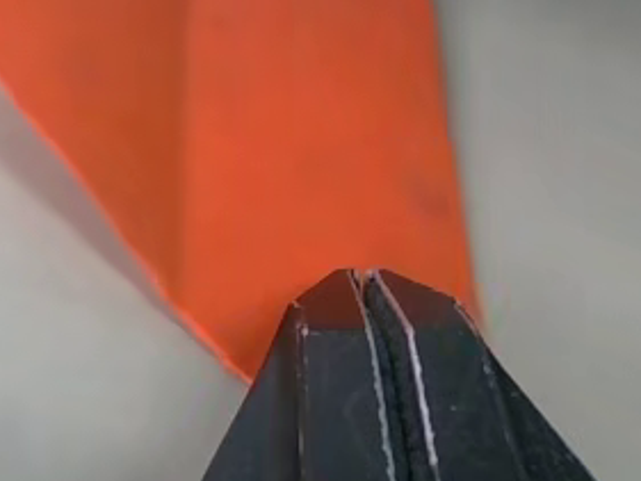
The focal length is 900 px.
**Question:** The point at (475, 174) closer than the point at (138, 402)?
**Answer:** no

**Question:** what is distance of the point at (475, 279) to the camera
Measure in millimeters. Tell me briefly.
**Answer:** I'd say 112 millimeters.

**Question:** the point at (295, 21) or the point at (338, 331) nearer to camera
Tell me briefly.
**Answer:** The closer one is the point at (338, 331).

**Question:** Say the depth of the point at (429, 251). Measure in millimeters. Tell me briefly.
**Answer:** Maybe 108 millimeters.

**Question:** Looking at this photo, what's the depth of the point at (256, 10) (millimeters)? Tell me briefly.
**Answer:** Around 119 millimeters.

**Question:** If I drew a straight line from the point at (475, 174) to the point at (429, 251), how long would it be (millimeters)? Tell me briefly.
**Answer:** I'd say 20 millimeters.

